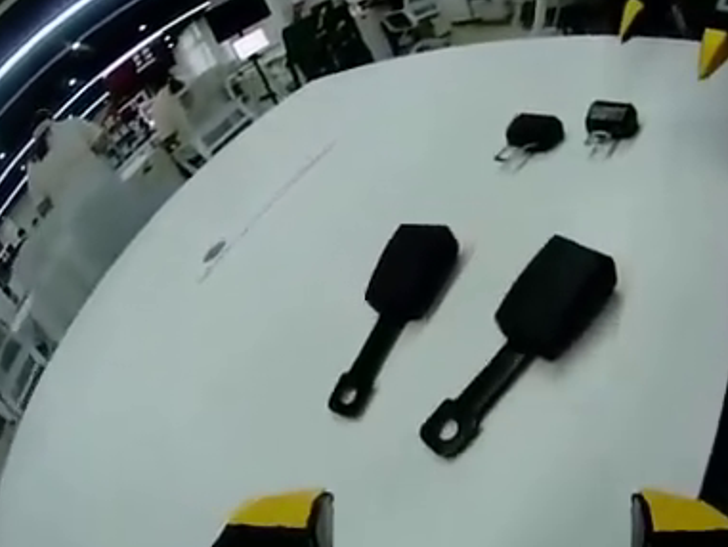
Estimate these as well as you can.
1. If I'm looking through this camera, how far away is point column 549, row 490 (inches)? Tell me briefly.
6.8 in.
2. Point column 482, row 218 is how far from the camera (inches)? Tell me briefly.
Maybe 13.4 in.
3. Of the two, point column 302, row 39 and point column 270, row 377, which is closest to the camera? Tell me briefly.
Point column 270, row 377, it seems.
4. How far from point column 270, row 377 is point column 222, row 270 (inches)? Answer in a sentence.
It's about 9.0 in.
5. At what distance from the camera does point column 222, row 270 appear (inches)? Tell me briefly.
Looks like 20.3 in.
6. How far into the scene is point column 526, row 479, counting from the camera (inches)? Answer in a sentence.
It's 7.2 in away.
